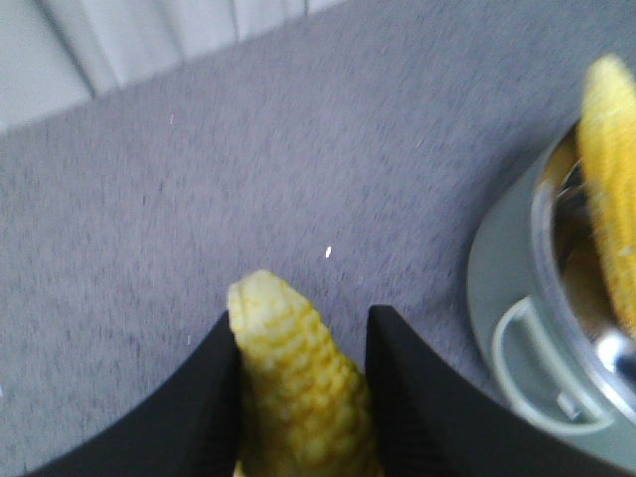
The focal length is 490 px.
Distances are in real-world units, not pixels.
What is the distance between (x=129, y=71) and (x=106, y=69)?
2.1 cm

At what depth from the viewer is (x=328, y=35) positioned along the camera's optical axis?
0.53 meters

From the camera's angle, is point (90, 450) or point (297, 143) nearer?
point (90, 450)

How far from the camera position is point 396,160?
457 mm

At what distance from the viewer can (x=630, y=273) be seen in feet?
0.97

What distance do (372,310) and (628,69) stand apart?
501 mm

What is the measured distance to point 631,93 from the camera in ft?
0.90

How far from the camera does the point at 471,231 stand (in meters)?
0.42

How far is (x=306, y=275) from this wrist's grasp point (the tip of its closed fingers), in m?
0.29

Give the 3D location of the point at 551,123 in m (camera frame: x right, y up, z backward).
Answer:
(0.234, 0.089, -0.470)

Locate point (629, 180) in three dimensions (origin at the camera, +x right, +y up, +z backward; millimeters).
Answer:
(181, 21, -275)

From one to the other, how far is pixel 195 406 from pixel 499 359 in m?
0.22

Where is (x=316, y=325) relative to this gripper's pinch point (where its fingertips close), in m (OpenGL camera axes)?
(0.003, 0.004, 0.003)

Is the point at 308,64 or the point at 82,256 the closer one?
the point at 82,256

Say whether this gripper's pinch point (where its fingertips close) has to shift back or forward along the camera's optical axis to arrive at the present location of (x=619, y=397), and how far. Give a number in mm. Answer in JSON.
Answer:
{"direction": "forward", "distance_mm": 120}

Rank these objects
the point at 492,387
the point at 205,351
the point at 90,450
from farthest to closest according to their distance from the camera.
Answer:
the point at 492,387 > the point at 205,351 > the point at 90,450

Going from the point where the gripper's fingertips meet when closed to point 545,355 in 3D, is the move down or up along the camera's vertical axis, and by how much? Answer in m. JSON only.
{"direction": "down", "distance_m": 0.044}

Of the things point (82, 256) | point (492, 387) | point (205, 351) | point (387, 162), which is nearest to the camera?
point (205, 351)

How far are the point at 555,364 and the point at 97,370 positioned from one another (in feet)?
1.03

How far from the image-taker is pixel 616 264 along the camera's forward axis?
0.988 ft

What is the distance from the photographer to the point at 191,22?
48.7 centimetres

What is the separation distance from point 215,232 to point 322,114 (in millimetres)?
157

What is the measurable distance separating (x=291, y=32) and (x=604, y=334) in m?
0.40

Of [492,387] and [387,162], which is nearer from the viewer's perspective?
[492,387]

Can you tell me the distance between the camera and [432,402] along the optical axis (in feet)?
0.26

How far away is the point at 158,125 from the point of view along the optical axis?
47.9 cm

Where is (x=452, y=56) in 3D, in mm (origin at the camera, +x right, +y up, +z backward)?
(153, 166, -510)
